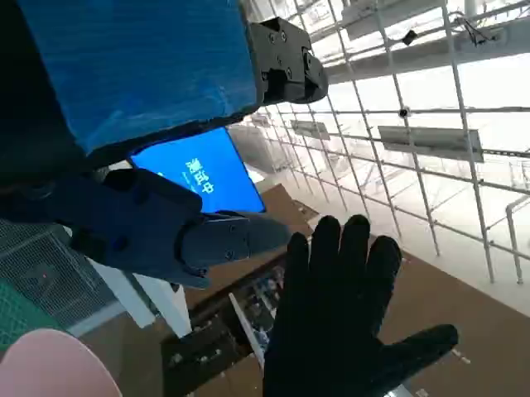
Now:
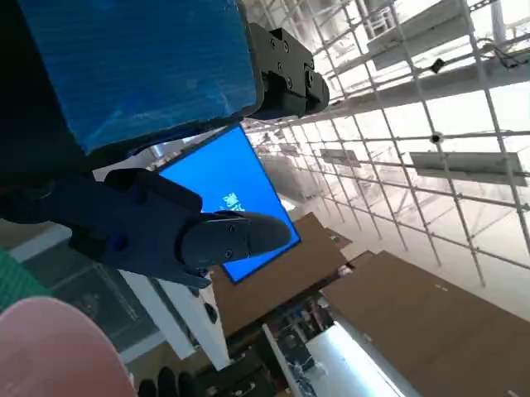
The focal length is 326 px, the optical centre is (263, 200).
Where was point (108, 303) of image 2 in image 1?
[64, 272]
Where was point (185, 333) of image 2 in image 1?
[145, 304]
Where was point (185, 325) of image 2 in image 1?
[145, 294]
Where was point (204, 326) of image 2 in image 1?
[167, 298]
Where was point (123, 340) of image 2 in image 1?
[81, 310]
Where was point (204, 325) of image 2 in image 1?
[166, 297]
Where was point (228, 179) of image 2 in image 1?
[191, 143]
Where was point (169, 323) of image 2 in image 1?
[128, 292]
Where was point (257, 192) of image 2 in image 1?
[222, 158]
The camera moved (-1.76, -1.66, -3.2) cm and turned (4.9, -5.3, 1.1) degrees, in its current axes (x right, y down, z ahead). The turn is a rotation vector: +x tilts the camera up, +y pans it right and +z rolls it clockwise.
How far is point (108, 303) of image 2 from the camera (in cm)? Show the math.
In image 1: (64, 272)
Lens distortion: small
Corrected for the turn = (64, 272) rotated by (-4.9, 5.3, -1.1) degrees = (101, 301)
Shift in x = 101 - 108 = -7 px, too small to triangulate
Depth ~ 129.9 cm
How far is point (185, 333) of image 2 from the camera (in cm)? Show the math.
In image 1: (145, 304)
Lens distortion: small
Corrected for the turn = (145, 304) rotated by (-4.9, 5.3, -1.1) degrees = (177, 334)
Shift in x = 177 - 185 = -8 px, too small to triangulate
Depth ~ 109.5 cm
